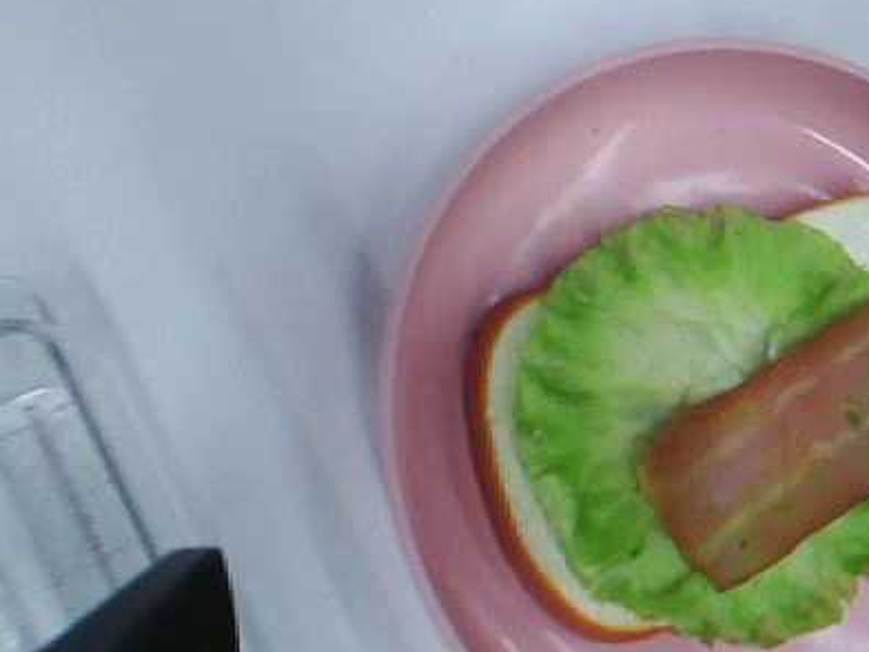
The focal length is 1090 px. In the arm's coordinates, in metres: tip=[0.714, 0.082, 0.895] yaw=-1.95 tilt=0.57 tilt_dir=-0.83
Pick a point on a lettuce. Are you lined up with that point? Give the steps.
Lettuce: at (621, 378)
Going straight down, the gripper lands at: (366, 539)
Gap right in the image ≈ 0.061 m
Gap up in the image ≈ 0.042 m
Image right, in the arm's axes = (cos(yaw), sin(yaw)) = (cos(-1.95), sin(-1.95)) = (-0.370, -0.929)
Image up, in the arm's axes = (-sin(yaw), cos(yaw)) = (0.929, -0.370)
Move = gap right × image right + gap up × image up = 0.061 × (-0.370, -0.929) + 0.042 × (0.929, -0.370) = (0.016, -0.072) m
Target = tip + move = (0.714, 0.082) + (0.016, -0.072) = (0.730, 0.010) m
Distance to move = √(0.016² + (-0.072)²) = 0.074 m
Lined up (within 0.02 m)? 0.074 ≥ 0.02, so no
